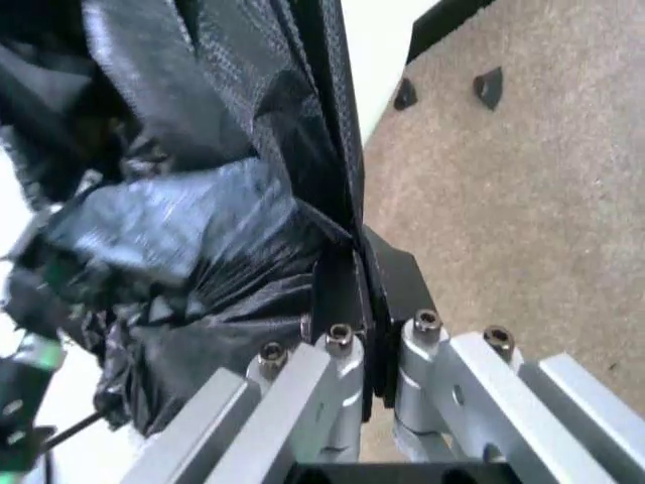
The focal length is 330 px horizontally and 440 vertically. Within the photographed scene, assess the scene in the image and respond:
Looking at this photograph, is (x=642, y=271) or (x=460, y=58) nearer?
(x=642, y=271)

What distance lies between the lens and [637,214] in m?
0.359

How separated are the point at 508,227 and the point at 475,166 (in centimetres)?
8.5

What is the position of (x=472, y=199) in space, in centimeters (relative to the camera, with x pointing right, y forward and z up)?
(22.5, 47.9, 5.0)

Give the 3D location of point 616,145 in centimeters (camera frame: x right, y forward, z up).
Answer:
(35.2, 38.1, 8.8)

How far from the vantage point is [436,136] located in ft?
1.744

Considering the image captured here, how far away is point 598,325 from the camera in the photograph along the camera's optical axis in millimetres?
364

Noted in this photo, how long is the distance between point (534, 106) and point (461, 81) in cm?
11.5

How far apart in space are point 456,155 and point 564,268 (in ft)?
0.621

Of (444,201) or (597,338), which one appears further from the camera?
(444,201)

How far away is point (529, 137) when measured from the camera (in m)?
0.443

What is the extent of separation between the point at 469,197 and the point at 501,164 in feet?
0.175

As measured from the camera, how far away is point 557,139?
1.380 ft

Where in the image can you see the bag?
(192, 232)

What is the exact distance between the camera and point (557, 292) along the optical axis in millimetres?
394

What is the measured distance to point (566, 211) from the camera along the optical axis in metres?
0.402

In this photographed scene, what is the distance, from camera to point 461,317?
46.2cm
